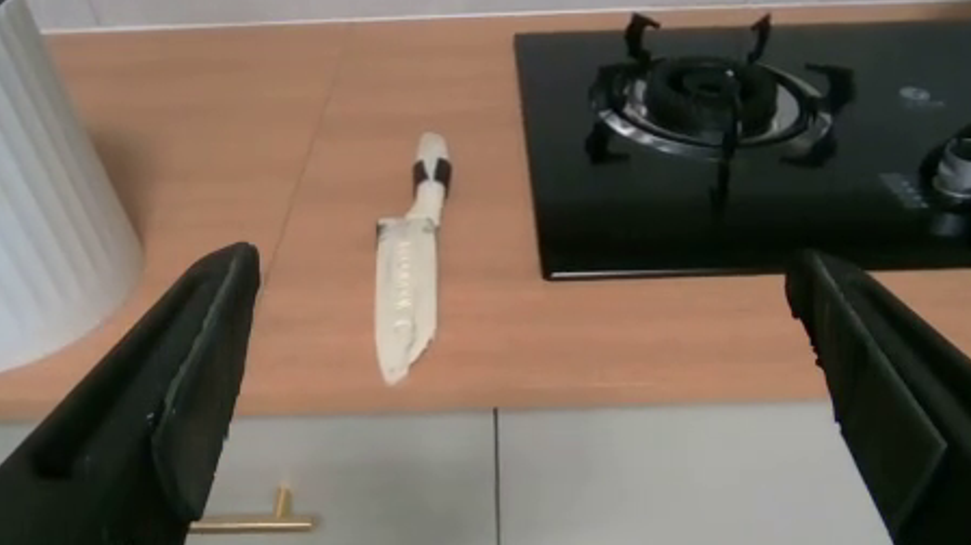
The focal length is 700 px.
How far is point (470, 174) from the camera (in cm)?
52.4
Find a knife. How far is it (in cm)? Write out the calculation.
Position in the image: (405, 234)
Edges: (376, 254), (436, 261)
Apparent span = sqrt((436 - 376)^2 + (261 - 254)^2) = 60 px
Real span: about 3.8 cm
Distance = focal length * real span / apparent span = 700 * 3.8 / 60 = 44.3 cm
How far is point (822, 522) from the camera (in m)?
0.522
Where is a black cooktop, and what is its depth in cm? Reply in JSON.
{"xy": [656, 208], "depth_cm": 48.9}
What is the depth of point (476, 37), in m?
0.688
